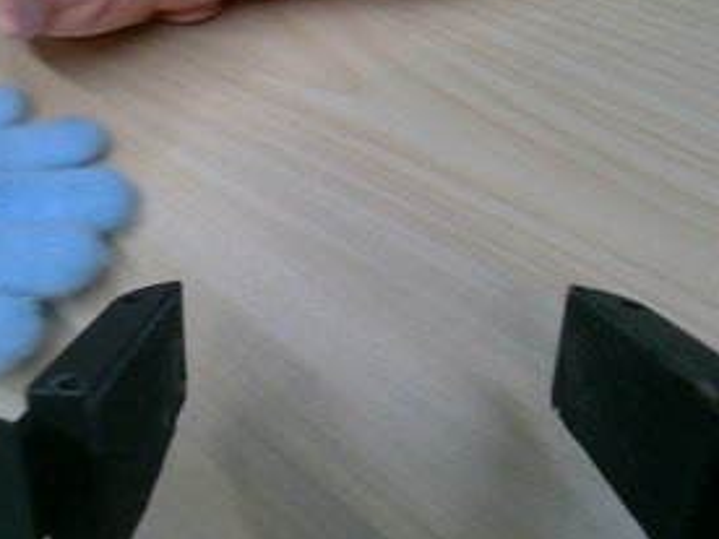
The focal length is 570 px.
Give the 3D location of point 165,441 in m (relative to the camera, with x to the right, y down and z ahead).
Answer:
(-0.029, 0.026, 0.083)

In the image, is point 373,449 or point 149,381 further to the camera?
point 373,449

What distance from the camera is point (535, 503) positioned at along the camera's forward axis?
0.363 feet

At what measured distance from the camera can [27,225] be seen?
12.4cm

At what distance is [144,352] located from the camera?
7.5 cm

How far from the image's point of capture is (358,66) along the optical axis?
0.169 m

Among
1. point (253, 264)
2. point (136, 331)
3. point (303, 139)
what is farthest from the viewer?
point (303, 139)

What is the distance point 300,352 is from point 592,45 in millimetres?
131

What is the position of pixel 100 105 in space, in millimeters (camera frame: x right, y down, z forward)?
(-75, -47, 157)

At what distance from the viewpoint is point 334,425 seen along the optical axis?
0.116 metres

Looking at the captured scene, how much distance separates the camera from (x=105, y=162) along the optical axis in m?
0.147

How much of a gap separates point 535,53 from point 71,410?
16.3cm

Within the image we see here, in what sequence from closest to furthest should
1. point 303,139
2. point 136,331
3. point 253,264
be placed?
1. point 136,331
2. point 253,264
3. point 303,139

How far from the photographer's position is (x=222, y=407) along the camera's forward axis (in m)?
0.117

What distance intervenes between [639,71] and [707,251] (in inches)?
2.42

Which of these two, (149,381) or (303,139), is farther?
(303,139)

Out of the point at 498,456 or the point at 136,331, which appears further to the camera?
the point at 498,456

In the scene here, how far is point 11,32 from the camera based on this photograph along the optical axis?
0.459ft

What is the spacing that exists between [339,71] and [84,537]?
0.459ft

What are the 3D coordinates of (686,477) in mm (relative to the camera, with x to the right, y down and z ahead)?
(39, 25, 70)

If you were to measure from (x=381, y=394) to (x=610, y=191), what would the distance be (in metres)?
0.081

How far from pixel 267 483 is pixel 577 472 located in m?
0.061

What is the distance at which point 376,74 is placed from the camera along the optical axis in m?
0.168
